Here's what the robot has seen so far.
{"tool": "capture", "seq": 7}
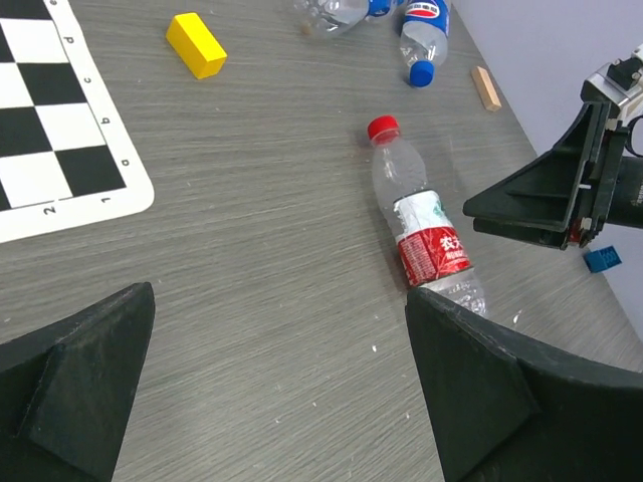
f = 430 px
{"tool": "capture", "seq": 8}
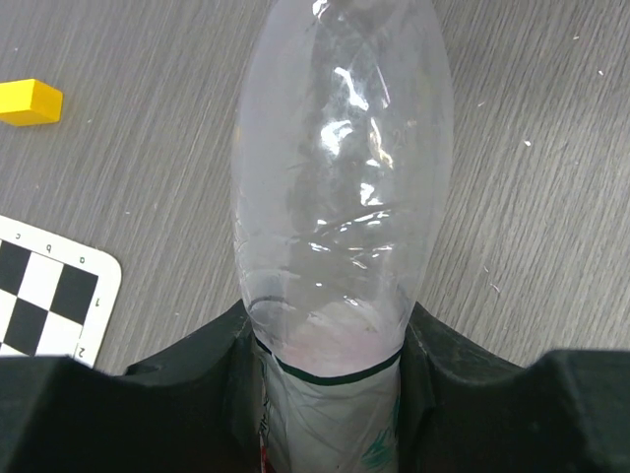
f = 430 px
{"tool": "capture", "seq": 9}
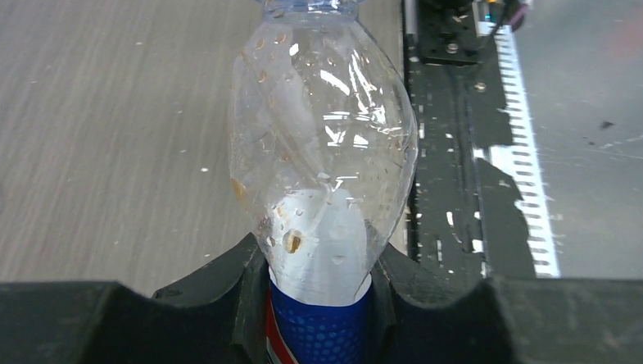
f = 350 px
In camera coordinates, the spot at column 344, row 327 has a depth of 9.4 centimetres.
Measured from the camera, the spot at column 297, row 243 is 8.6 centimetres away.
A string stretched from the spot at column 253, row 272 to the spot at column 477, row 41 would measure 41.6 centimetres.
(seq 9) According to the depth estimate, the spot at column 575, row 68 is 41.0 centimetres from the camera.
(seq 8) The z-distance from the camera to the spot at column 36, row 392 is 3.4 centimetres.
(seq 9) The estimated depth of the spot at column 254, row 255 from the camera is 10.1 centimetres.
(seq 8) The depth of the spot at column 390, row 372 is 10.2 centimetres.
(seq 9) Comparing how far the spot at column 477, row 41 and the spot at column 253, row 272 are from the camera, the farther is the spot at column 477, row 41.
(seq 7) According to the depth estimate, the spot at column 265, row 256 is 35.2 centimetres from the camera.
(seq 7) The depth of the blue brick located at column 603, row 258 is 68.2 centimetres.
